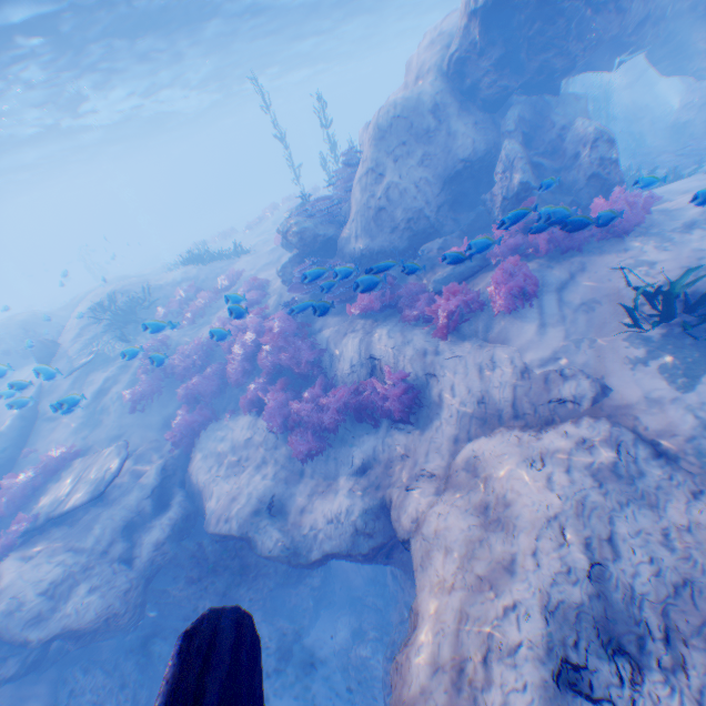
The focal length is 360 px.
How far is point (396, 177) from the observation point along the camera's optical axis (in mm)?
11476

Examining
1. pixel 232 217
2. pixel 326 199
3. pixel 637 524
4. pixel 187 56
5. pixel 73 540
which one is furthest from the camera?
pixel 232 217

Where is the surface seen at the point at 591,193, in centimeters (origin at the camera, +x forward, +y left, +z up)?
(998, -668, 447)

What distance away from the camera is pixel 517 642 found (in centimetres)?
398

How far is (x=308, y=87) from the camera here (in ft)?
184

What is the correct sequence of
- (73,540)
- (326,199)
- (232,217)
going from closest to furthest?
(73,540) < (326,199) < (232,217)

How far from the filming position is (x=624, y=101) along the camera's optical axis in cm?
2381

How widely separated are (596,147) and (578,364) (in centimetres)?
687

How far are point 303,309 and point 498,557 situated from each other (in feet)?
20.2

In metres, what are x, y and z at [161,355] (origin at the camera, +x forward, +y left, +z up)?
(8.86, 4.78, -0.07)

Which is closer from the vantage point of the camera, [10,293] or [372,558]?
[372,558]

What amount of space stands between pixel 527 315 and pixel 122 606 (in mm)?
11480

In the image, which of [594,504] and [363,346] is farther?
[363,346]

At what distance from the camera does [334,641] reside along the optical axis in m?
13.2

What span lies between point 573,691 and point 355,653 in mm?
10540

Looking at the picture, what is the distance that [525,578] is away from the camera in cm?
444

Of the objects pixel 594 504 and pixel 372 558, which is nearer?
pixel 594 504

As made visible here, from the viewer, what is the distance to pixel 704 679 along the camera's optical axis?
12.1ft

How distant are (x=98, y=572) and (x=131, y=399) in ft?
19.1

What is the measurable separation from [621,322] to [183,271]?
19.6 m

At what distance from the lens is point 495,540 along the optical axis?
5098mm

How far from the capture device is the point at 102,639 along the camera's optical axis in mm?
8708

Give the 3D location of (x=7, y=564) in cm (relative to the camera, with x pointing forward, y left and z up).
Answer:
(863, 841, -514)
